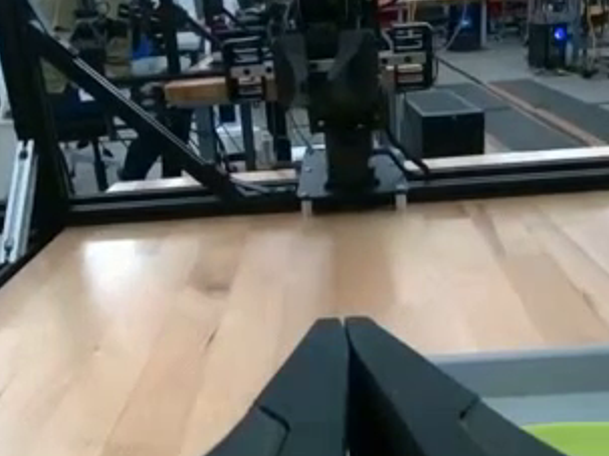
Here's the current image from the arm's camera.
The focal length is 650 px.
- Could you estimate how far the surface at (x=557, y=434) is from the camera? Tell me briefly.
- Depth: 32.6 cm.
- Distance from camera: which is greater, the surface at (x=358, y=358) or the surface at (x=27, y=286)? Tell me briefly.
- Farther: the surface at (x=27, y=286)
- Find the distance between the surface at (x=400, y=268) and the camera. Answer in a sentence.
- I'd estimate 58.1 cm.
